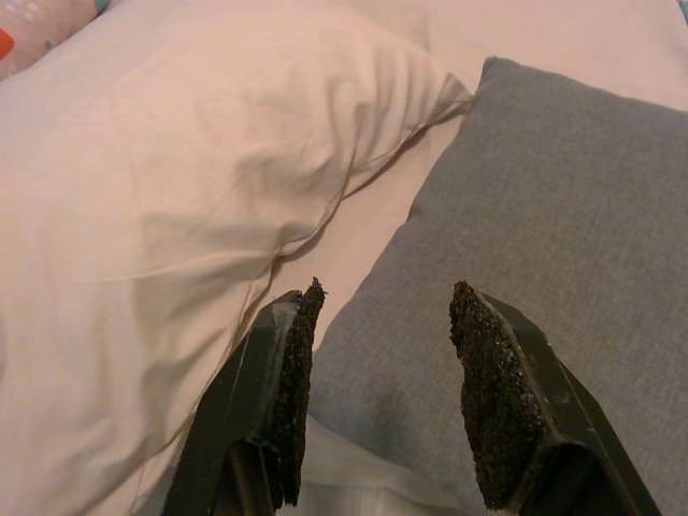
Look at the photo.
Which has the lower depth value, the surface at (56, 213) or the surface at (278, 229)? The surface at (56, 213).
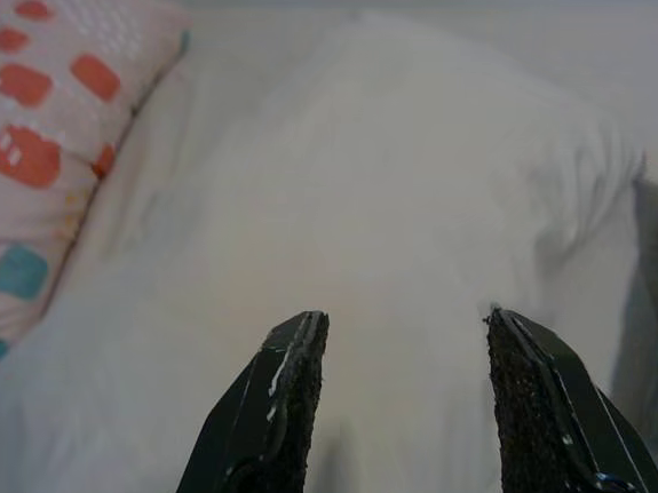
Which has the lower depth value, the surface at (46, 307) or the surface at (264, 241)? The surface at (264, 241).
